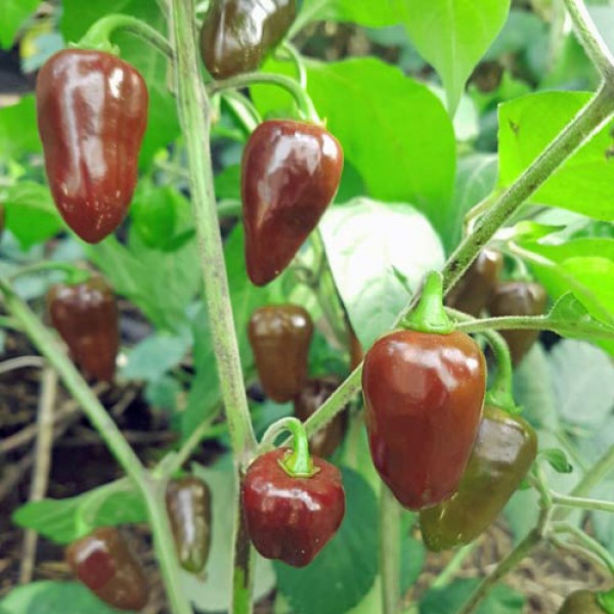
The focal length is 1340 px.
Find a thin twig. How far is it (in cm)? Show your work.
Location: (40, 465)
Edge pixels: (26, 583), (52, 368)
Apparent size = sqrt((52 - 26)**2 + (583 - 368)**2) = 217 px
Actual size ~ 12.0 cm
Depth = focal length * actual size / apparent size = 1340 * 12.0 / 217 = 74.1 cm
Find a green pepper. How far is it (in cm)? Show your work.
Location: (483, 481)
Edge pixels: (436, 551), (523, 420)
Apparent size = sqrt((523 - 436)**2 + (551 - 420)**2) = 157 px
Actual size ~ 4.4 cm
Depth = focal length * actual size / apparent size = 1340 * 4.4 / 157 = 37.6 cm
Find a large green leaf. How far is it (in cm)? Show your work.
Location: (384, 130)
Edge pixels: (269, 62), (453, 220)
Apparent size = sqrt((453 - 269)**2 + (220 - 62)**2) = 243 px
Actual size ~ 8.0 cm
Depth = focal length * actual size / apparent size = 1340 * 8.0 / 243 = 44.1 cm
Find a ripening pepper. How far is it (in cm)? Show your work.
Location: (91, 137)
Edge pixels: (87, 51), (95, 242)
Apparent size = sqrt((95 - 87)**2 + (242 - 51)**2) = 191 px
Actual size ~ 5.1 cm
Depth = focal length * actual size / apparent size = 1340 * 5.1 / 191 = 35.8 cm
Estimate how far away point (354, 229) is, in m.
0.381
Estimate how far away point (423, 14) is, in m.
0.387
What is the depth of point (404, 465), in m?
0.331
